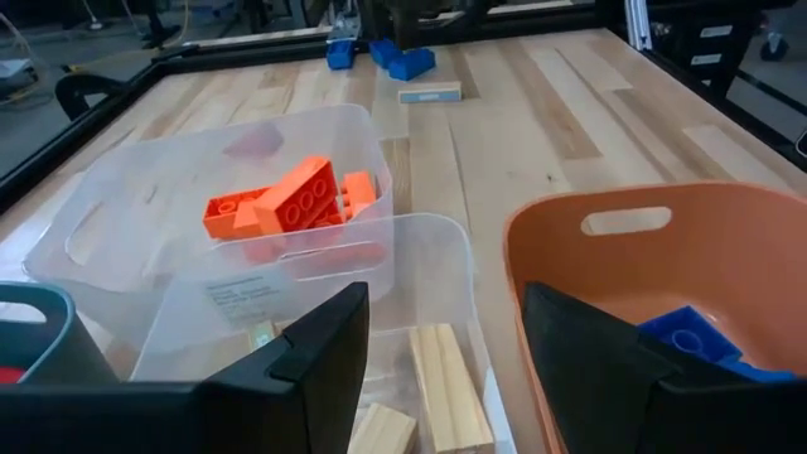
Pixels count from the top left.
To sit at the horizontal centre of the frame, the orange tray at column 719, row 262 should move left.
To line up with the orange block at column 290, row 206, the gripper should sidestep left.
